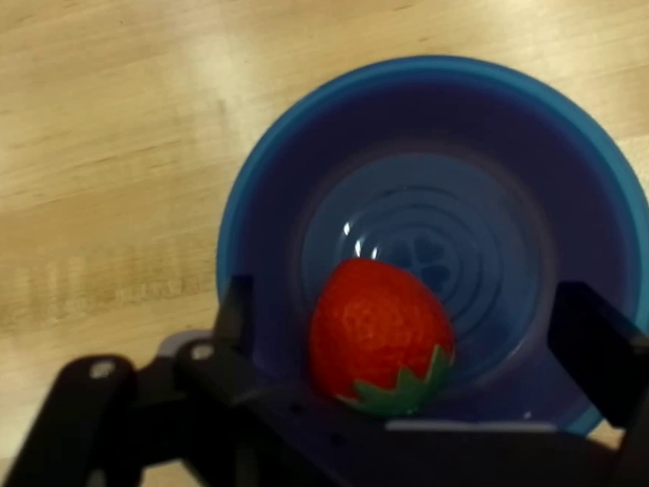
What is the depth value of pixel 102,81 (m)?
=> about 0.235 m
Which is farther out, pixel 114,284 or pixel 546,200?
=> pixel 114,284
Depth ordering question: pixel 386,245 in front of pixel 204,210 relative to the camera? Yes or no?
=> yes
